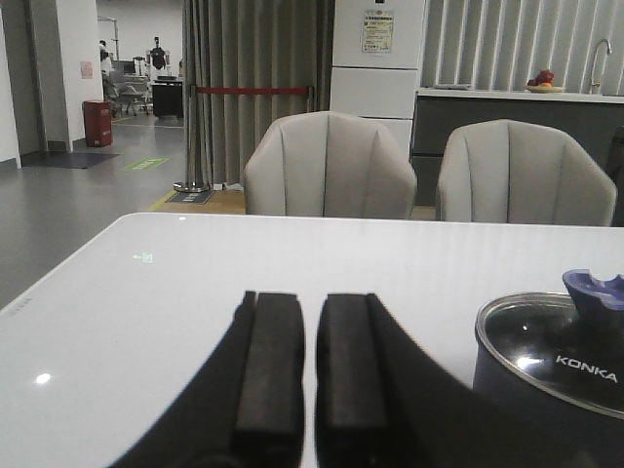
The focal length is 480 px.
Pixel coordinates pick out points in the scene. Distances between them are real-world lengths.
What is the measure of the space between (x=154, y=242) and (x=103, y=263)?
0.100m

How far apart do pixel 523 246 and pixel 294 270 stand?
1.332ft

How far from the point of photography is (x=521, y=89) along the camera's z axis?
3.155 metres

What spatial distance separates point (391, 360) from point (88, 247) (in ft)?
2.408

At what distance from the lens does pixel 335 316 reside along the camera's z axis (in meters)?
0.109

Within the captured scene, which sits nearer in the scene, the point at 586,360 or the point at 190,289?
the point at 586,360

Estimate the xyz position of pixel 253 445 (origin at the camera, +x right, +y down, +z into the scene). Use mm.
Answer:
(-9, 36, 76)

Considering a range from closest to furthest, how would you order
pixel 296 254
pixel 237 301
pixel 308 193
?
pixel 237 301
pixel 296 254
pixel 308 193

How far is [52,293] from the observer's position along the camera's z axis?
0.584m

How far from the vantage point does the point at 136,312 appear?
55.2 centimetres

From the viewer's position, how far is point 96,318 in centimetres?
53.6

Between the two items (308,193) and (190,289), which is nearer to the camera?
(190,289)

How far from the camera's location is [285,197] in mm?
1295

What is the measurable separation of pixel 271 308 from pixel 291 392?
0.027m

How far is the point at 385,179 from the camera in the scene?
1.271 meters

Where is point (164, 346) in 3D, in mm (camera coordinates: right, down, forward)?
(-150, 134, 489)

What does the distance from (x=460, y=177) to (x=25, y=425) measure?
43.18 inches

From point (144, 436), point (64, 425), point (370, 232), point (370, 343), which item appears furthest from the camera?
point (370, 232)

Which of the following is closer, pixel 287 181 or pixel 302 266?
pixel 302 266

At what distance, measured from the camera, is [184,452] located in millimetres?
66

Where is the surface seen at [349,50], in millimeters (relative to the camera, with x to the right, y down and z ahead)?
(204, -906, 2661)

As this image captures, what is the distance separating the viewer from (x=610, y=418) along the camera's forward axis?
28.2 centimetres

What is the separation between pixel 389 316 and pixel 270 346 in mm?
27
